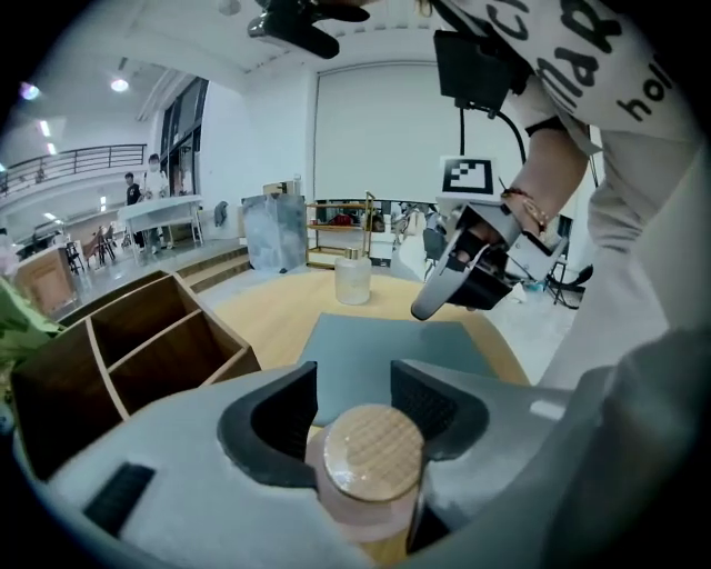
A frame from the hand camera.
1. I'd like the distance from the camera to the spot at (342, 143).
Depth: 1719 mm.
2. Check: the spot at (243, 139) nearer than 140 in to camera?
Yes.
